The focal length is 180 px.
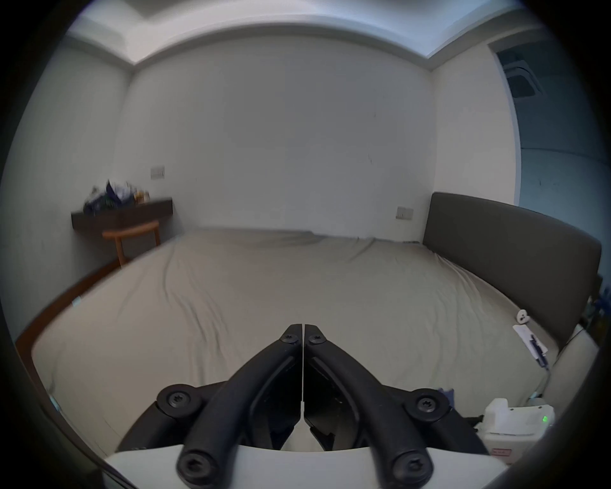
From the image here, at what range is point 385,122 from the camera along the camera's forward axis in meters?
1.170

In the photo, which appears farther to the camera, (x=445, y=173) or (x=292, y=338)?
(x=445, y=173)

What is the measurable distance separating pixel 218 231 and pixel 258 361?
4.484ft

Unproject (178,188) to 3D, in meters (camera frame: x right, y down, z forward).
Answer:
(-1.072, -0.478, 1.231)

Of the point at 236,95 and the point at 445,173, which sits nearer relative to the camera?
the point at 236,95

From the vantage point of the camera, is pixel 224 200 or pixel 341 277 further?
pixel 224 200

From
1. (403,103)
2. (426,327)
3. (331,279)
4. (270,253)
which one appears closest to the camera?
(426,327)

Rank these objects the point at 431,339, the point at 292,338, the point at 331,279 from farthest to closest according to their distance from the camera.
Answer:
the point at 331,279 > the point at 431,339 > the point at 292,338

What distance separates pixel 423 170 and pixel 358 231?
0.834 metres

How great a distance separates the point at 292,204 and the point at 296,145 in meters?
0.445

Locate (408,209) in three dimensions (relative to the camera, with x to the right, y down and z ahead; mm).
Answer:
(891, -311, 1405)

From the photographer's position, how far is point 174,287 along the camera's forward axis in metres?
0.536

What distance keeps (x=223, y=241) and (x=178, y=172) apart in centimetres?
81.6

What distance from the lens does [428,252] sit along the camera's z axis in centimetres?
125.0

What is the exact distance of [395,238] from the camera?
1479 mm

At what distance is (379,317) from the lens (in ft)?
1.687

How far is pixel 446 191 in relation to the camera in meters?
1.190

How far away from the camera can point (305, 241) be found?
119.0cm

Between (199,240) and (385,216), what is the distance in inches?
55.68

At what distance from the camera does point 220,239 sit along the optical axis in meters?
1.073

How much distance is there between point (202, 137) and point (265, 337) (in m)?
1.493

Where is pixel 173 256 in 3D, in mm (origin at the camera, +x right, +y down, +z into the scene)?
(-678, 55, 768)

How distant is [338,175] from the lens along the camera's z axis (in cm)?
129.5
